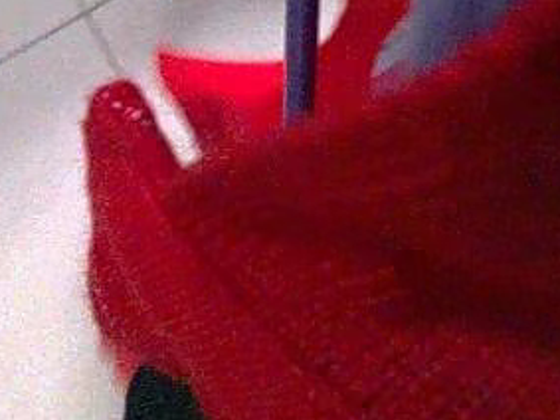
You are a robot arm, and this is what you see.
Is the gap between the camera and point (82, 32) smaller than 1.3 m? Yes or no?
Yes
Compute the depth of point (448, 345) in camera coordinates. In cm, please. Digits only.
5.7
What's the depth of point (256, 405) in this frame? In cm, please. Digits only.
5.7
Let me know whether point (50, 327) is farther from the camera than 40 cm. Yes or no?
Yes
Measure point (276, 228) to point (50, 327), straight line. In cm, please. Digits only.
79.4
